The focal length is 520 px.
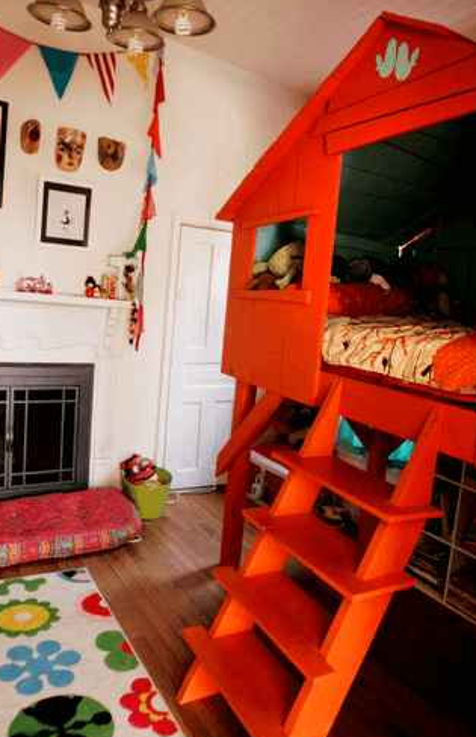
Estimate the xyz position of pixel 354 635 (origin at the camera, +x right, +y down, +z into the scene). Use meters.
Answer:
(0.36, 0.82, 1.60)

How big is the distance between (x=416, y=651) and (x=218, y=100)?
143 inches

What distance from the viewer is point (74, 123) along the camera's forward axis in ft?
10.8

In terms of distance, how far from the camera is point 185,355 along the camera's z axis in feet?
12.7

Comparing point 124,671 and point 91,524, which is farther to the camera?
point 91,524

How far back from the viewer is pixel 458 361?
1582mm

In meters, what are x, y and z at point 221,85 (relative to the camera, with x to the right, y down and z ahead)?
(-0.12, -2.02, 3.74)

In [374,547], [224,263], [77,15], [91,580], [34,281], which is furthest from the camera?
[224,263]

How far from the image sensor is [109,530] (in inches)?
119

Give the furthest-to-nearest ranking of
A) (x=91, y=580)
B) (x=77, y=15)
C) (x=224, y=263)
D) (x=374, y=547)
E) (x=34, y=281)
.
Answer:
(x=224, y=263) → (x=34, y=281) → (x=91, y=580) → (x=77, y=15) → (x=374, y=547)

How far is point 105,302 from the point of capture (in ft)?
11.2

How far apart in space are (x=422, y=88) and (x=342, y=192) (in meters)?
1.12

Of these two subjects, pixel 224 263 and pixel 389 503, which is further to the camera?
pixel 224 263

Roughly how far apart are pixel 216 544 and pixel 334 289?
180 cm

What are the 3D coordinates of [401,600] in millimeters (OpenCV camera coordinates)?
(909, 1290, 2864)

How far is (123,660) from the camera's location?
213cm

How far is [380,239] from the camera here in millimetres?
3293

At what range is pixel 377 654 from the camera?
2.35 meters

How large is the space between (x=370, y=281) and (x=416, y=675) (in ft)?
6.00

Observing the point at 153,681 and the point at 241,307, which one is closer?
the point at 153,681

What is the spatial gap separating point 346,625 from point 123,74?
3.40 metres

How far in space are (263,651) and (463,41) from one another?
7.04ft

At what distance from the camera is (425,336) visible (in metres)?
1.74
